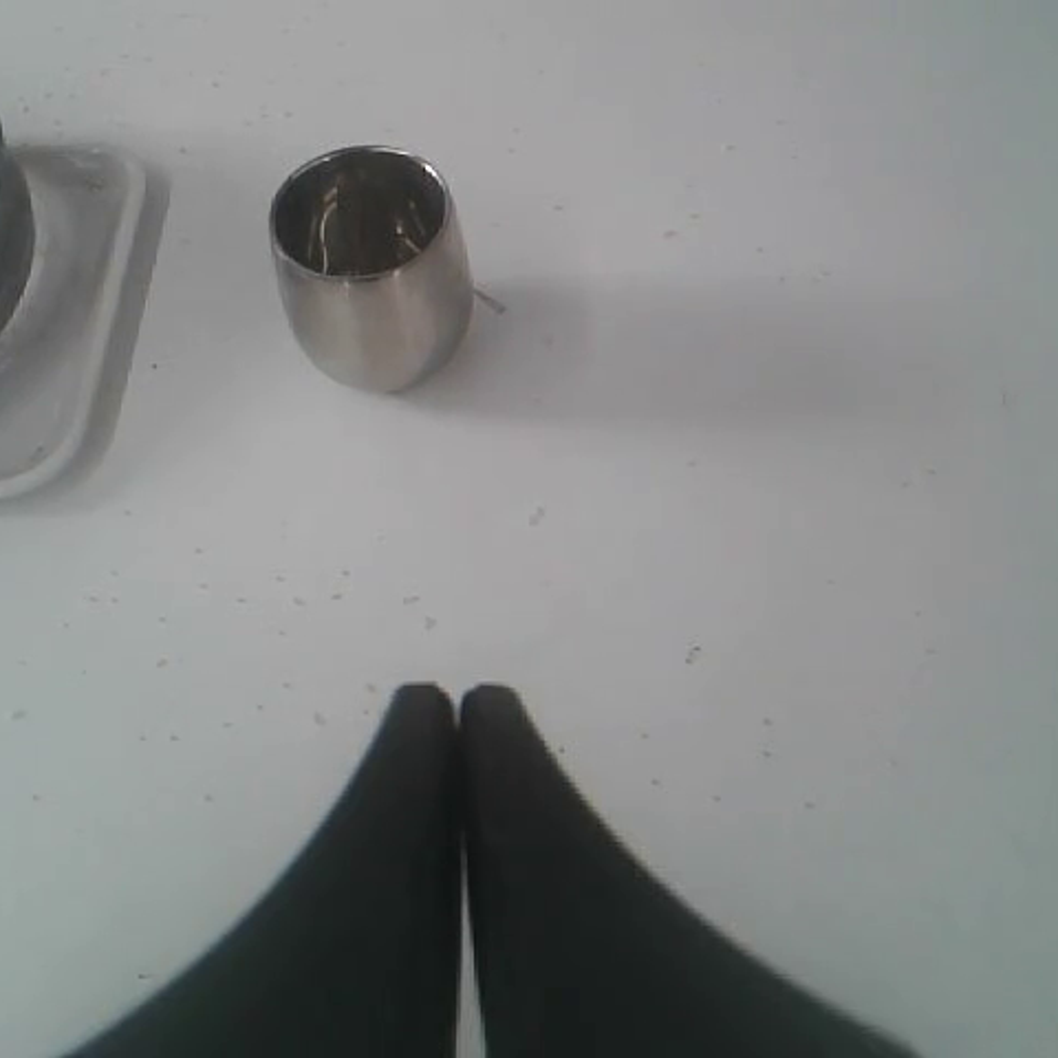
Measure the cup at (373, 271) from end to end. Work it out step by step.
Actual size ≈ 9.4 cm
Edges: (343, 151), (402, 388)
Size in pixels = √((402 − 343)² + (388 − 151)²) = 244 px
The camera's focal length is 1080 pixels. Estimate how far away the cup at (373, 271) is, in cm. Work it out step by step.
Depth = focal length × actual size ÷ size in pixels = 1080 × 9.4 ÷ 244 = 41.6 cm
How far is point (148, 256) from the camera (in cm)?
50.3
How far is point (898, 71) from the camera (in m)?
0.53
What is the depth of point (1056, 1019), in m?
0.31
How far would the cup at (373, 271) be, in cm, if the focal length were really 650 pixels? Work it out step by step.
Depth = focal length × actual size ÷ size in pixels = 650 × 9.4 ÷ 244 = 25.0 cm
